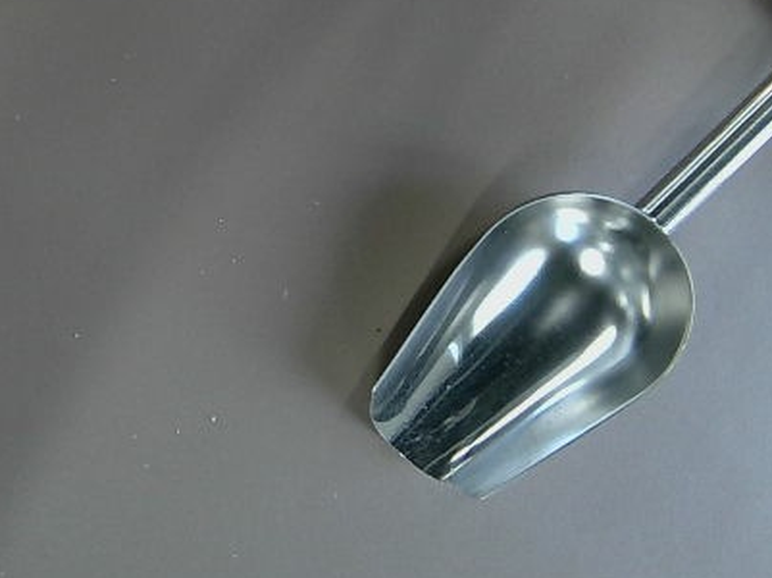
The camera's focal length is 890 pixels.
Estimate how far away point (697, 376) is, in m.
0.417
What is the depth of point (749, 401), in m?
0.419
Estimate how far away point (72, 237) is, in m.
0.389
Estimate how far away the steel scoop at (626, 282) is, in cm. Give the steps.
Actual size: about 8.2 cm
Opposite edges: (560, 194), (678, 352)
Size in pixels = sqrt((678 - 560)^2 + (352 - 194)^2) = 197 px
Depth = focal length * actual size / size in pixels = 890 * 8.2 / 197 = 37.0 cm
